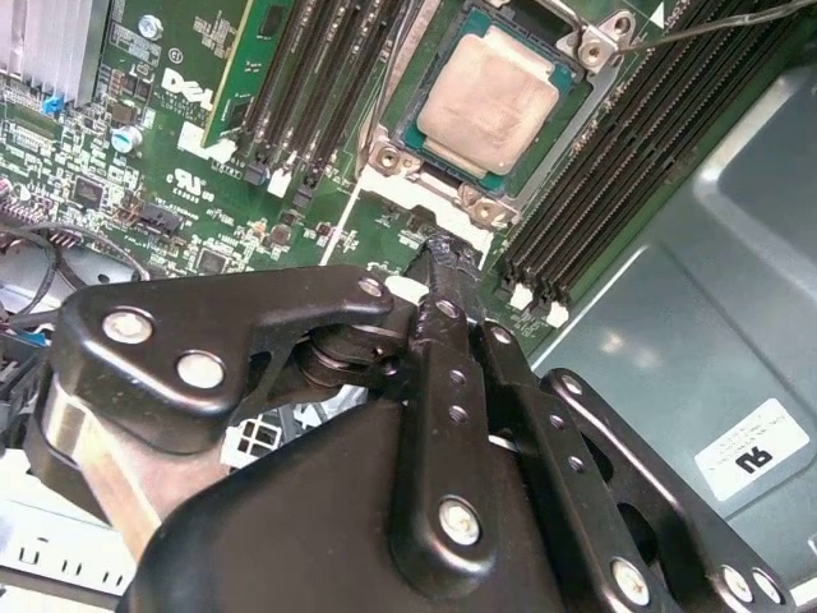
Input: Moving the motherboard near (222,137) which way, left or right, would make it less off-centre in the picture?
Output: Right.
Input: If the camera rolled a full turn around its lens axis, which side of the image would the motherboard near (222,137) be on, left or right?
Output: Left.
